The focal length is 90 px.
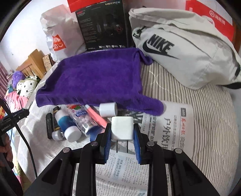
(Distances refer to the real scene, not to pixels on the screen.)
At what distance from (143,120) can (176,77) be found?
0.16 metres

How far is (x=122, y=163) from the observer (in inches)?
5.44

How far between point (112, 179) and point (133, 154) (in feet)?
0.20

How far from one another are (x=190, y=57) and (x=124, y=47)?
281 millimetres

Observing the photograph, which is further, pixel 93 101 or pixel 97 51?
pixel 97 51

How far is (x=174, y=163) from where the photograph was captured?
51mm

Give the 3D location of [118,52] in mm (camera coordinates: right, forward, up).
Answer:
(-12, 284, 174)

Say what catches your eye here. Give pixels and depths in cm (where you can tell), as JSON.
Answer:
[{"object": "grey Nike bag", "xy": [188, 48], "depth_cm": 14.3}, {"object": "newspaper", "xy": [173, 129], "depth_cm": 15.5}, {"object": "purple towel", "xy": [97, 80], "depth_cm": 25.4}, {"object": "pink tube", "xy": [96, 117], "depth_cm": 18.3}, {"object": "white cylinder", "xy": [108, 109], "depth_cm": 17.3}, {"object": "striped bedsheet", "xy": [211, 113]}]

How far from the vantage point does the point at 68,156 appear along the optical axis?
0.05 m

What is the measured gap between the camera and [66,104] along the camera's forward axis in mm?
222

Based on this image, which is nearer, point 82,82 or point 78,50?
point 82,82

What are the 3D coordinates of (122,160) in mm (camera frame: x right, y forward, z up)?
(0, 142, -102)

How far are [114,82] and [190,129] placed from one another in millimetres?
213

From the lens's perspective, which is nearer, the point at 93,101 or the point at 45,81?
the point at 93,101

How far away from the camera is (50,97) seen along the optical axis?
0.689 feet

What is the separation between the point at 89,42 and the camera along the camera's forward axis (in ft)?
1.15

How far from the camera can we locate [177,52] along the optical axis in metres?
0.17

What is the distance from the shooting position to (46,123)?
18.7 centimetres
